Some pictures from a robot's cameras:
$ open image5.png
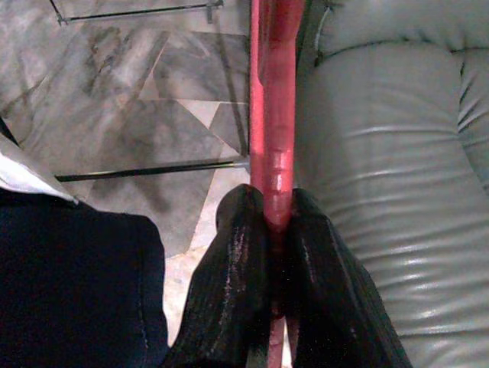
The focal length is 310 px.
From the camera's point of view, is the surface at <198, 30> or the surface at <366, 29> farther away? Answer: The surface at <198, 30> is more distant.
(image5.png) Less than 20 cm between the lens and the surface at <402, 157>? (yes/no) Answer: No.
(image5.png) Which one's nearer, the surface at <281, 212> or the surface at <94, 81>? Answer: That would be the surface at <281, 212>.
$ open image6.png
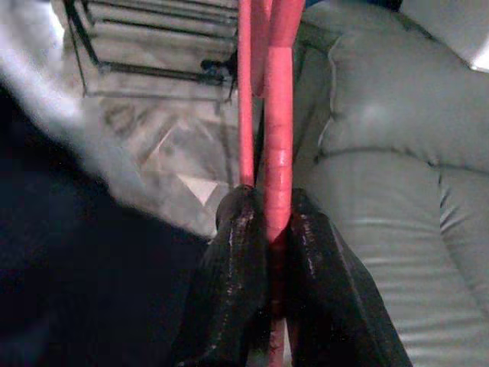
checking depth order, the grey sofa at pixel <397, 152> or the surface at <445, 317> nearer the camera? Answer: That's the surface at <445, 317>.
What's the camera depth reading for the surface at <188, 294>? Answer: Approximately 6.3 cm.
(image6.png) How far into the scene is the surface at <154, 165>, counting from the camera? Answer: Somewhere near 116.2 cm.
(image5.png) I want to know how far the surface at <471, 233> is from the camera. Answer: Roughly 40.2 cm.
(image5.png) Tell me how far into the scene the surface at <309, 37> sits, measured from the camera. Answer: Maybe 50.8 cm.
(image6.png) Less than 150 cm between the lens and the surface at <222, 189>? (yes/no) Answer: Yes.
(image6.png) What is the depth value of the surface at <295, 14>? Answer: Estimated at 6.5 cm.
